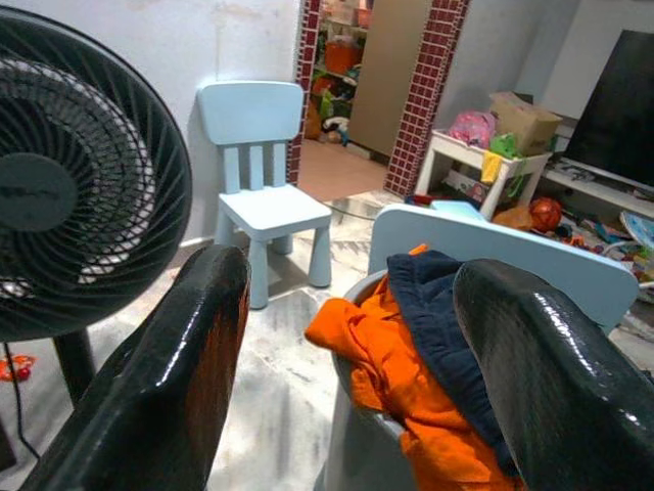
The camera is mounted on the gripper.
Determine whether the spot at x=273, y=460 is positioned farther from the camera than the spot at x=282, y=377.
=> no
From the camera, how far is the spot at x=105, y=305 in cm?
=> 39.3 cm
Give the range difference of the spot at x=486, y=160 relative to the spot at x=288, y=356. Measure in cm.
=> 79.2 cm
Tell me which of the orange garment at x=393, y=358 and the spot at x=167, y=340 is more distant from the lens.
=> the orange garment at x=393, y=358
What's the depth to the spot at x=233, y=55 in cm?
=> 126.4 cm
What's the 3D distance the orange garment at x=393, y=358 to the spot at x=282, y=377 in cm?
=> 80.8 cm
